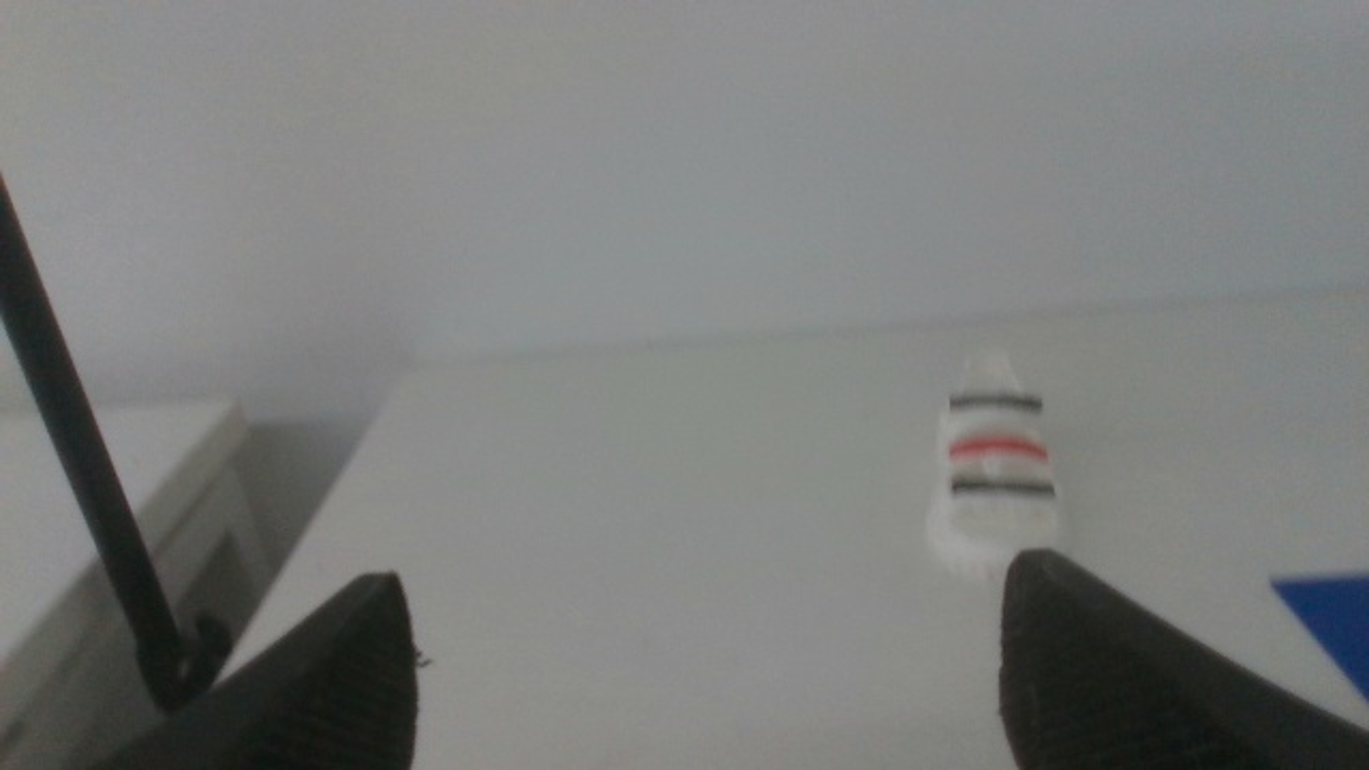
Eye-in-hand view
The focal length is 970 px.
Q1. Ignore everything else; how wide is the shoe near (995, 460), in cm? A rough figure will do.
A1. Close to 5 cm.

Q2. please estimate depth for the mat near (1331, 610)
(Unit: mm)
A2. 355 mm, roughly.

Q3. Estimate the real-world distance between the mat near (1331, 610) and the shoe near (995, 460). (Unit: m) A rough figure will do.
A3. Close to 0.13 m.

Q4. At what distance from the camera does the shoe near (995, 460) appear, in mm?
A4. I'd say 407 mm.

